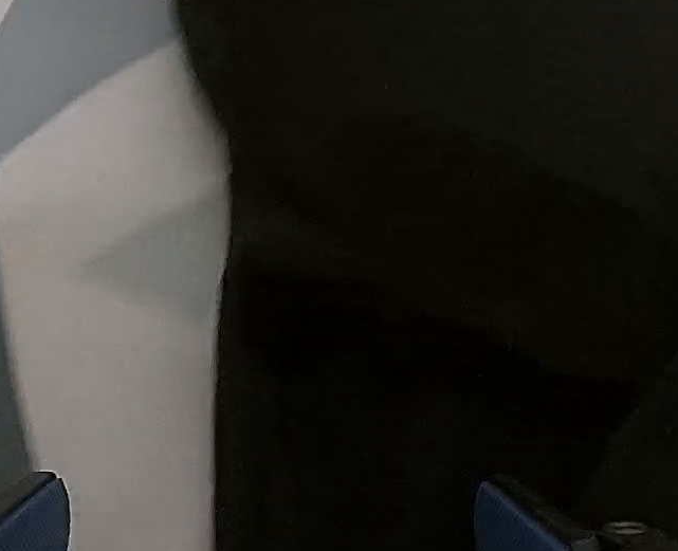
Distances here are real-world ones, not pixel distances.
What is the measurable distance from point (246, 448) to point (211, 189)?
82 mm

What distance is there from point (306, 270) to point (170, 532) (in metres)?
0.07

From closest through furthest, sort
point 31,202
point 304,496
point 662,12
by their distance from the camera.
point 304,496, point 31,202, point 662,12

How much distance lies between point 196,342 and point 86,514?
0.05m

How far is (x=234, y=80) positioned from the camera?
24.1cm

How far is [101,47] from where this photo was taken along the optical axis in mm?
265

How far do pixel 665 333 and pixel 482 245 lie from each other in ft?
0.18

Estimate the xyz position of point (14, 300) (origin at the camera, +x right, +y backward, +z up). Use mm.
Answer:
(-91, -209, -7)

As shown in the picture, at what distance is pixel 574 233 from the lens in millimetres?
208

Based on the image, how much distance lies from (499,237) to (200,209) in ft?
0.28

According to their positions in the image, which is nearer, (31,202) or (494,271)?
(494,271)

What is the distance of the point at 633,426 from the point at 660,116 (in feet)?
0.35

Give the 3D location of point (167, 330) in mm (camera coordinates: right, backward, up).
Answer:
(-44, -203, -14)

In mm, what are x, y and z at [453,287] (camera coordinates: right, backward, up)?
(29, -197, -3)

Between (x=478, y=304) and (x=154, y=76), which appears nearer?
(x=478, y=304)

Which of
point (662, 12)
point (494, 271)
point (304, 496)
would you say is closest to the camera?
point (304, 496)

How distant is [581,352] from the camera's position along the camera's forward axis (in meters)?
0.19

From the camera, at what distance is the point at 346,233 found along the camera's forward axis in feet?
0.67

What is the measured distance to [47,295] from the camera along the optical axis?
0.21m

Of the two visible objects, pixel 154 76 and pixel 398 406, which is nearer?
pixel 398 406

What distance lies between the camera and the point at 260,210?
212 mm

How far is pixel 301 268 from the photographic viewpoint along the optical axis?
20.1cm

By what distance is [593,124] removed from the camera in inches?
9.03
